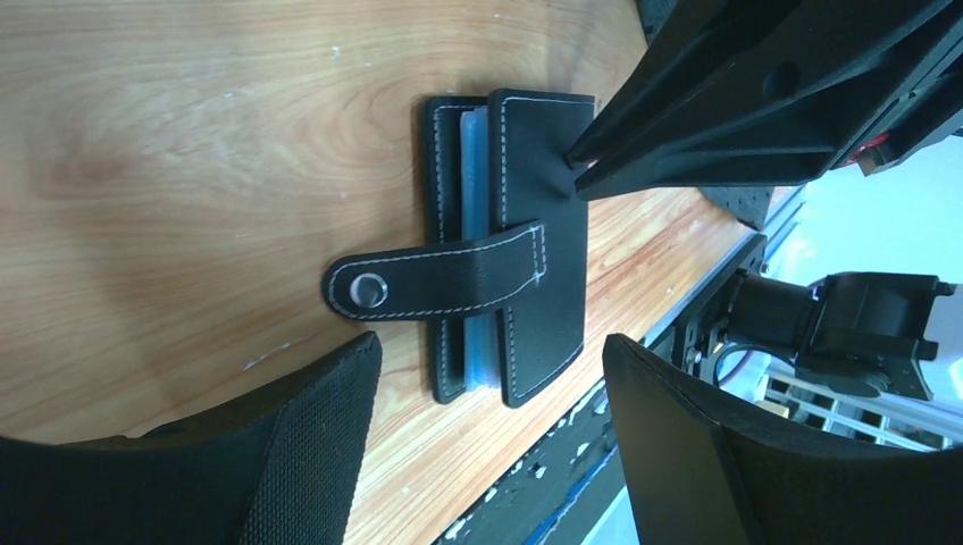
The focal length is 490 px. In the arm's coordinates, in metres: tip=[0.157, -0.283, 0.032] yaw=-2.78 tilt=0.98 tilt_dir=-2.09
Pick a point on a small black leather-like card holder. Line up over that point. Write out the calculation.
Small black leather-like card holder: pixel (510, 275)
Going straight down, the gripper lands at: (438, 319)
Error right in the image ≈ 0.008 m
Error up in the image ≈ 0.018 m
Image right, in the arm's axes = (cos(yaw), sin(yaw)) = (cos(-2.78), sin(-2.78)) = (-0.935, -0.354)
Image up, in the arm's axes = (-sin(yaw), cos(yaw)) = (0.354, -0.935)
Move = error right × image right + error up × image up = 0.008 × (-0.935, -0.354) + 0.018 × (0.354, -0.935) = (-0.001, -0.020) m
Goal = tip + move = (0.157, -0.283) + (-0.001, -0.020) = (0.156, -0.303) m
Length of the move = √((-0.001)² + (-0.020)²) = 0.02002 m
Lined up before the move (within 0.02 m)? 0.02002 ≥ 0.02, so no
